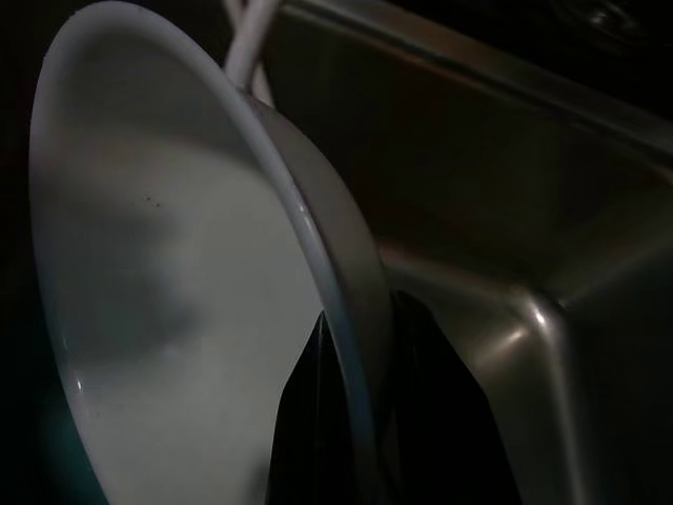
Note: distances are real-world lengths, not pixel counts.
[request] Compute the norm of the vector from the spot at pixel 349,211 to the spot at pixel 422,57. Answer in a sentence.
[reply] As the crow flies, the spot at pixel 349,211 to the spot at pixel 422,57 is 0.210 m.
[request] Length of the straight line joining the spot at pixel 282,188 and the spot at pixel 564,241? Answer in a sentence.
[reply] Going straight from the spot at pixel 282,188 to the spot at pixel 564,241 covers 0.367 m.
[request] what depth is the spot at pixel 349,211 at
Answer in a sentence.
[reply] The camera depth at the spot at pixel 349,211 is 0.085 m.
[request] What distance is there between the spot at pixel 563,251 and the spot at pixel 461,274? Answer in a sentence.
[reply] The real-world distance between the spot at pixel 563,251 and the spot at pixel 461,274 is approximately 0.093 m.
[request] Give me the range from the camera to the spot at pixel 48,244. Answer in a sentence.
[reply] Judging by eye, the spot at pixel 48,244 is 0.156 m from the camera.
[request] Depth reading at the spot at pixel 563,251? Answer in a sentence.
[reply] The distance between the lens and the spot at pixel 563,251 is 0.382 m.
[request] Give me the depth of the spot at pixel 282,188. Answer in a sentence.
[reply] Along the camera's viewing axis, the spot at pixel 282,188 is 0.067 m out.
